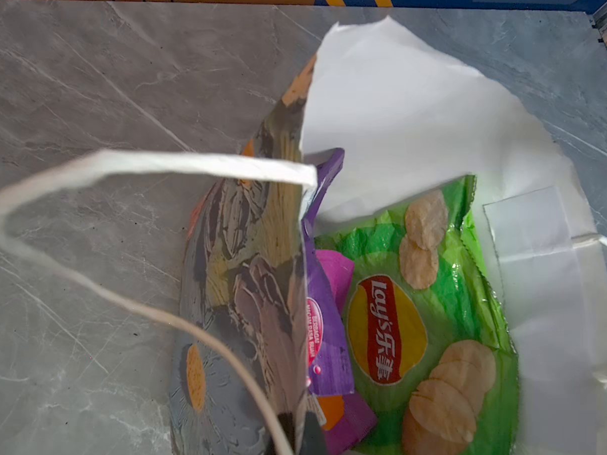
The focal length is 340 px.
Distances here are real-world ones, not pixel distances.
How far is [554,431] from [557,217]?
0.10 meters

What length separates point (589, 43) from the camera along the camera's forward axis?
61.8 centimetres

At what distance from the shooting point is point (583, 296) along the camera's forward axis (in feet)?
0.57

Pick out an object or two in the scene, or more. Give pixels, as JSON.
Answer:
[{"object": "cord handle", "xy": [100, 160]}, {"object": "purple packet", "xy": [324, 342]}]

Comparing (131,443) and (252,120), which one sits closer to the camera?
(131,443)

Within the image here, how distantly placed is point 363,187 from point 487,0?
54.3 centimetres

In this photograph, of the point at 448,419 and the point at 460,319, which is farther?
the point at 460,319

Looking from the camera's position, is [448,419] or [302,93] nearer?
[302,93]

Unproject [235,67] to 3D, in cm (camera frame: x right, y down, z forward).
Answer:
(-8.8, -19.1, 43.7)

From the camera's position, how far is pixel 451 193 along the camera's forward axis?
223 mm

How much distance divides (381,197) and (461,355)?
0.12 meters

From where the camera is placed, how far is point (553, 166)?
0.18 meters

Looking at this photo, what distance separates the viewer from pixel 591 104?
1.889 feet

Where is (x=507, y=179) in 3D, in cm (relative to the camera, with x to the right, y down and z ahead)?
(12.0, -2.6, 20.1)

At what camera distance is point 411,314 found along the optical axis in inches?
9.66

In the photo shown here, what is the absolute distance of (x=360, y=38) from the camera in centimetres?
11.2

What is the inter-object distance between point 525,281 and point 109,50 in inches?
18.66

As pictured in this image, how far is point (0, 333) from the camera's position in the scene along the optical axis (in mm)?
302
